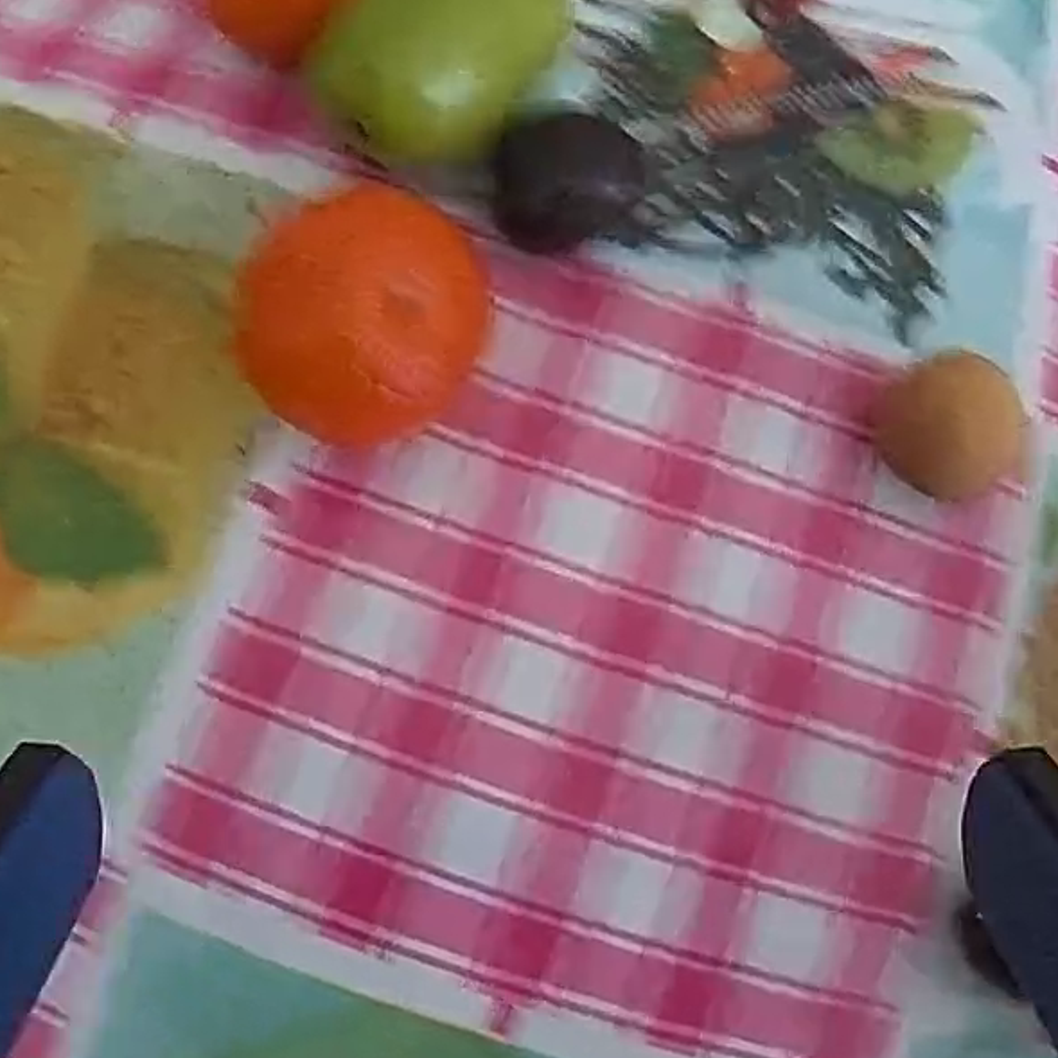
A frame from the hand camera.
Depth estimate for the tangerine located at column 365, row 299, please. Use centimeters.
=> The depth is 15.7 cm.
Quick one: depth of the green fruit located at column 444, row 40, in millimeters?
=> It's about 179 mm away.
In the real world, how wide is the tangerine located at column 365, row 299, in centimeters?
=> 3.7 cm wide.
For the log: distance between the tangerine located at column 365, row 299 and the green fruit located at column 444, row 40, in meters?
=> roughly 0.054 m
